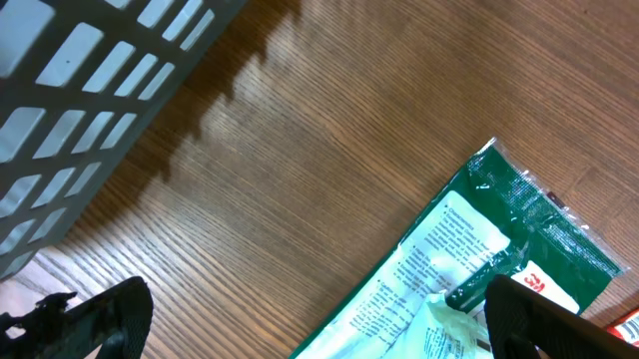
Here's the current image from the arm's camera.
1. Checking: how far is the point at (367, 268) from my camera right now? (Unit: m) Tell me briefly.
Maybe 0.239m.
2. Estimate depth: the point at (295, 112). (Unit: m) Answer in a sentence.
I'd estimate 0.232m.
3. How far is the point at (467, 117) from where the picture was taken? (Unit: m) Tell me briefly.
0.228m from the camera.
